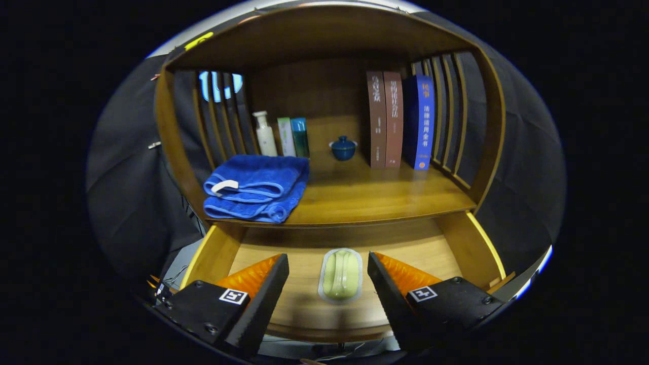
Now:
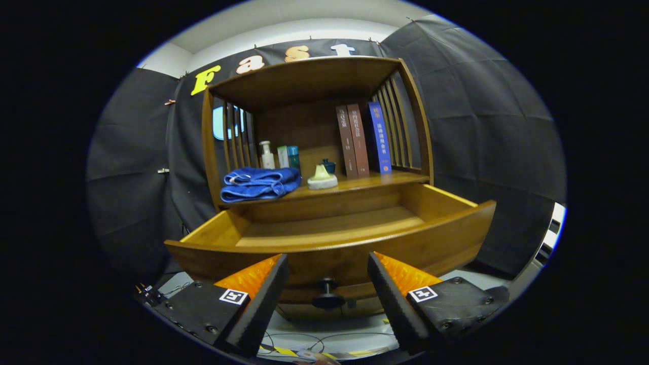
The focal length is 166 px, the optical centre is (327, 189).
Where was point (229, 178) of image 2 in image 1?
[211, 186]
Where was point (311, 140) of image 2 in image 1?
[325, 106]
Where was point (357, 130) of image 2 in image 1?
[395, 108]
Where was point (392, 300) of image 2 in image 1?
on the gripper
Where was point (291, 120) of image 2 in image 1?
[298, 79]
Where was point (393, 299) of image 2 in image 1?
on the gripper
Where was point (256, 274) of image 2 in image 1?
on the gripper
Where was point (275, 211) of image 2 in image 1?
hidden
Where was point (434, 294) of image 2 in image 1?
on the gripper
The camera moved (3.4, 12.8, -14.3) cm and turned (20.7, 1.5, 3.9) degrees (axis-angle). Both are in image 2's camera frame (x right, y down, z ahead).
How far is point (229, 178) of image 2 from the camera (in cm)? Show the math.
Same point in image 1: (211, 186)
Lens distortion: too large to triangulate
Estimated depth ≈ 37.6 cm
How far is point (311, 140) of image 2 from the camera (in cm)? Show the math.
Same point in image 1: (325, 106)
Lens distortion: too large to triangulate
Estimated depth ≈ 67.2 cm
